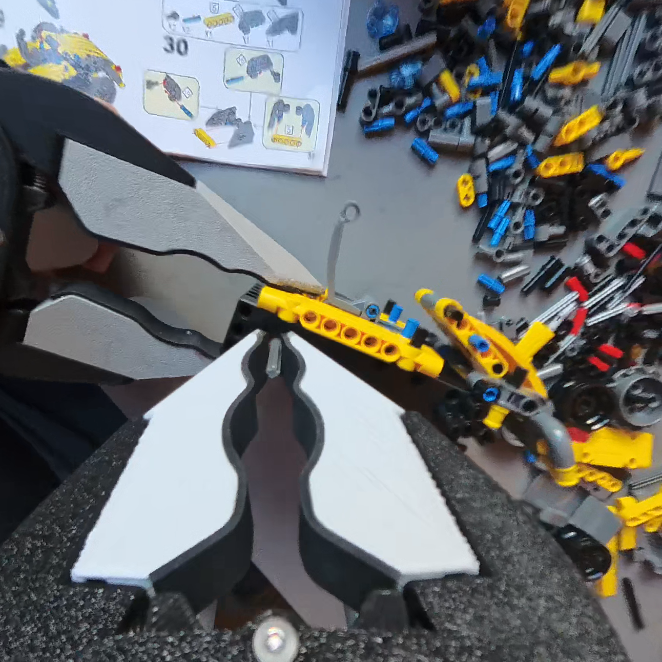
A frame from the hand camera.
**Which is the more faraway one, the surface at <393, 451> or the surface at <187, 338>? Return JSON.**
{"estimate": "surface at <187, 338>"}

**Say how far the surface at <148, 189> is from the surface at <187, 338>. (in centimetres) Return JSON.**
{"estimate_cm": 5.5}

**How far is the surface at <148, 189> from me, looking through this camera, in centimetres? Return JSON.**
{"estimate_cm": 13.4}

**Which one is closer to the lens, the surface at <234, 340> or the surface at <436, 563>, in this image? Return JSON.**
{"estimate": "surface at <436, 563>"}

